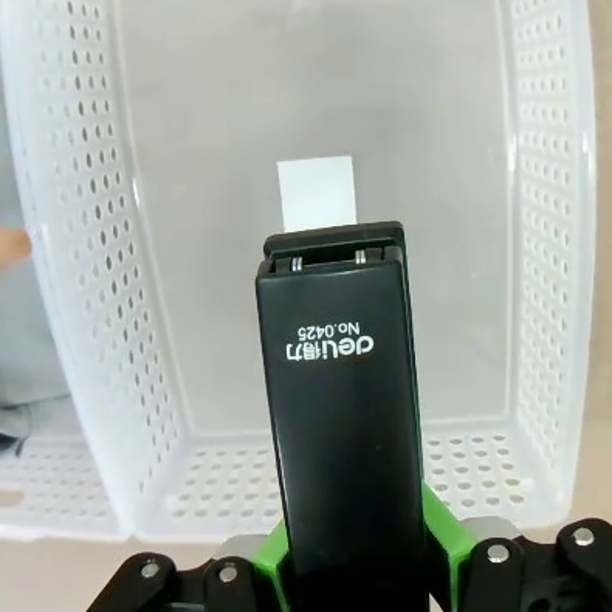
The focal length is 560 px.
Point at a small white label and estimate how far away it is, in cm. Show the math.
Location: (316, 186)
Opposite edges: (280, 197), (354, 189)
Span in the image = √((354 − 280)² + (197 − 189)²) = 74 px
Actual span ≈ 3.6 cm
Depth = focal length × actual span / span in the image = 560 × 3.6 / 74 = 27.2 cm
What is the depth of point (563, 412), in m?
0.224
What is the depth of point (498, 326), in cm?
28.2
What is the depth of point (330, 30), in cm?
23.1
